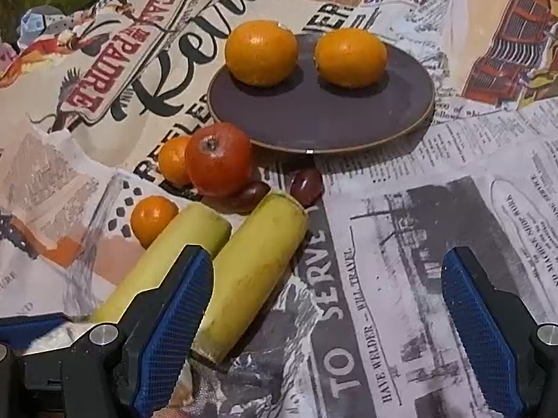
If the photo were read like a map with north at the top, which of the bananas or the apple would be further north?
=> the apple
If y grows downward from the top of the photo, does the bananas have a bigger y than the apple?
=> yes
